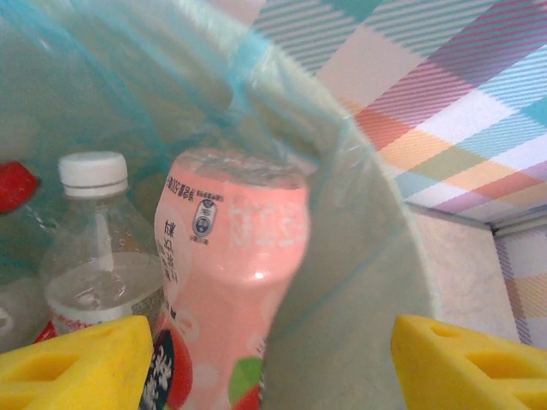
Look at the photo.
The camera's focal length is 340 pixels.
Quick one: lateral offset from the jaws to the white-capped bottle near 101,268?
=> 8.6 centimeters to the left.
Is the pink bottle near 232,224 left or right of the gripper, and by how much?
=> 1.4 centimeters to the left.
How far must the end effector move forward until its tips are level with the pink bottle near 232,224?
=> Around 3.8 centimeters.
